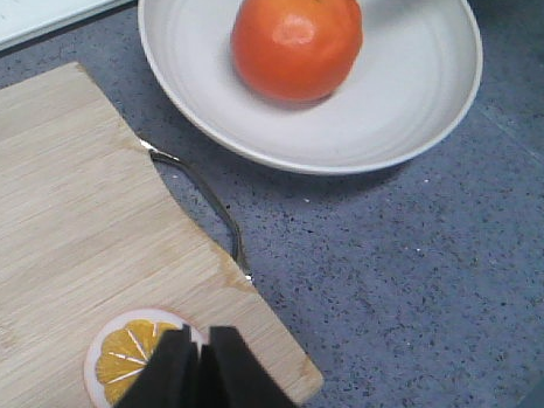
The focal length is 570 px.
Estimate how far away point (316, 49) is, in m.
0.316
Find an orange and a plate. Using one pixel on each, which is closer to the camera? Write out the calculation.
Orange: at (298, 25), depth ≈ 31.2 cm
Plate: at (410, 88), depth ≈ 36.6 cm
Depths: 31.2 < 36.6
Answer: orange
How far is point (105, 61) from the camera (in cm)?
37.7
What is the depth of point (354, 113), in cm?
36.3
